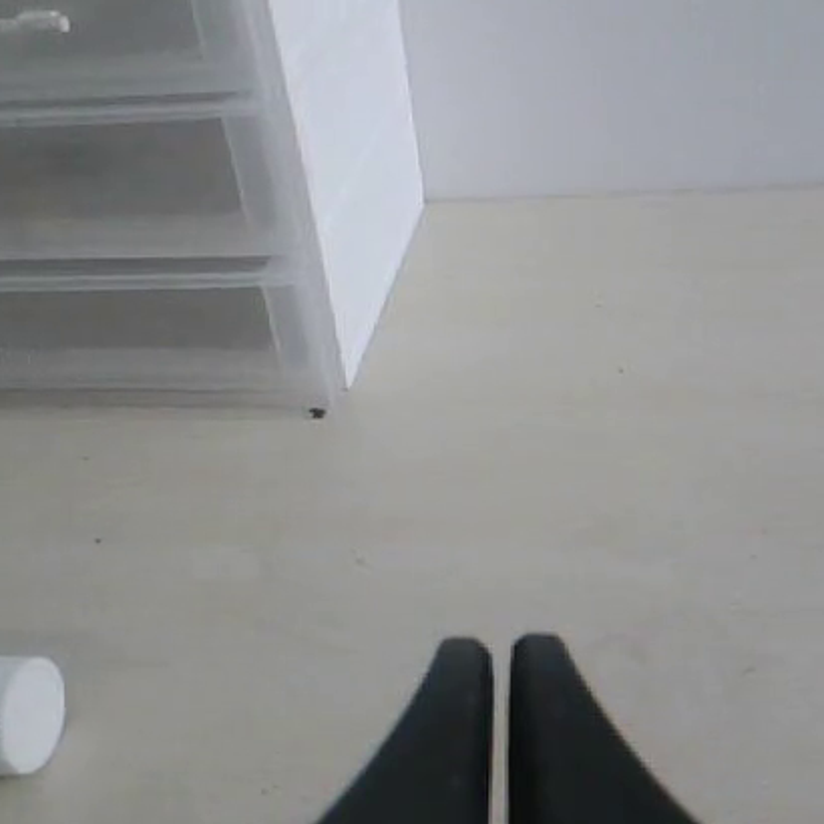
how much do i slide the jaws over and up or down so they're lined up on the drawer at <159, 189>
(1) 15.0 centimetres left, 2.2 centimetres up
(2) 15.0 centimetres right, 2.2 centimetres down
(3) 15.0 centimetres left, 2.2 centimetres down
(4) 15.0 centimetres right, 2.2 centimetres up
(1) 15.0 centimetres left, 2.2 centimetres up
